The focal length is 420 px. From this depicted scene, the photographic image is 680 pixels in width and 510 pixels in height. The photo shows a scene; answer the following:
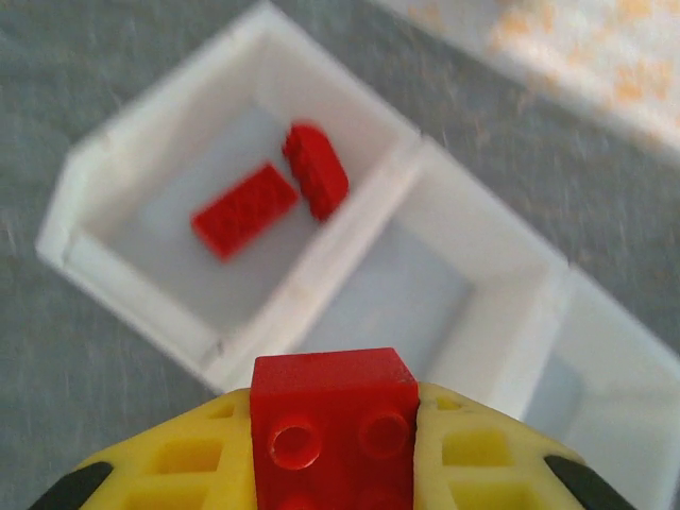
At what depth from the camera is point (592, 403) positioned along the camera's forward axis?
1.022 ft

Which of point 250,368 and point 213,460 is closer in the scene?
point 213,460

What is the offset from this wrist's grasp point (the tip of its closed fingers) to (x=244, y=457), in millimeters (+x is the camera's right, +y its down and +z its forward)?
(-15, -3, -29)

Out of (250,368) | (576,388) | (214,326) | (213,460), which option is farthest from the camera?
(576,388)

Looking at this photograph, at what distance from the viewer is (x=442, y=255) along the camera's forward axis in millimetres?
315

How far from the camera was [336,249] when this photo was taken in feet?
0.692

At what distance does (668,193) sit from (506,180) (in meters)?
0.210

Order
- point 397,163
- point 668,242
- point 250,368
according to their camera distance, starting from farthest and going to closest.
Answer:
point 668,242, point 397,163, point 250,368

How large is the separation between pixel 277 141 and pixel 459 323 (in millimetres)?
185

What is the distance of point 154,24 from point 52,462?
0.287 meters

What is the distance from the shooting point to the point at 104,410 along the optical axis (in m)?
0.230

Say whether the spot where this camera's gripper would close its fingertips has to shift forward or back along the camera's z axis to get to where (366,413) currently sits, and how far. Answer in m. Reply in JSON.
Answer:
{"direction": "back", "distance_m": 0.020}

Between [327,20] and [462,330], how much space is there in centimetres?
27.5

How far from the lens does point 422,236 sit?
31.1cm

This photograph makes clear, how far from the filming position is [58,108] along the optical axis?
0.863ft

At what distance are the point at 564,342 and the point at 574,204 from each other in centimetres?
14.6

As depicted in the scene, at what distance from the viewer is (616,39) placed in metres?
0.374

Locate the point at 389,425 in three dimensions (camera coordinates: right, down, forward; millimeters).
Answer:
(10, 30, 74)

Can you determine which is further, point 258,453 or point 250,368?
point 250,368

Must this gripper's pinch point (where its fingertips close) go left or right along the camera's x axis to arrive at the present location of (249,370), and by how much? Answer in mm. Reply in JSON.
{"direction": "left", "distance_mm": 44}

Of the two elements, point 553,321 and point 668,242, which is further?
point 668,242

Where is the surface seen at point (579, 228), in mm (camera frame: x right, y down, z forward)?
(224, -25, 379)

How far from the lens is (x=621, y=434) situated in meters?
0.276

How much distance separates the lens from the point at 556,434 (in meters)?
0.311

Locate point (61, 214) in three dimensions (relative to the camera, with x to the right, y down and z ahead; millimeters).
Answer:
(-132, -20, 200)

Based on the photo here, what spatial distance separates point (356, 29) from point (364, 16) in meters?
0.019

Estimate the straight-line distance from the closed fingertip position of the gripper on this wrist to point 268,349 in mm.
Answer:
112
